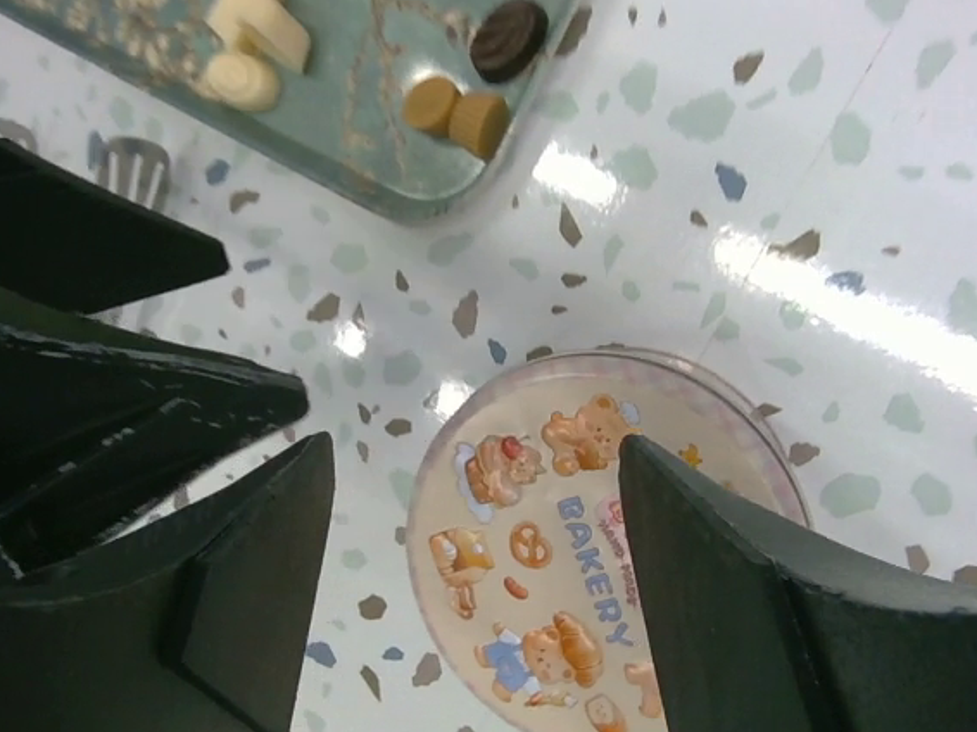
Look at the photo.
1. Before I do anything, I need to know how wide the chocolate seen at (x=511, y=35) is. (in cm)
3.4 centimetres
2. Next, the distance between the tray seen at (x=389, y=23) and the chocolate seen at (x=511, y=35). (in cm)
6.6 centimetres
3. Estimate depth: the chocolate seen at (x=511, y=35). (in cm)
26.7 centimetres
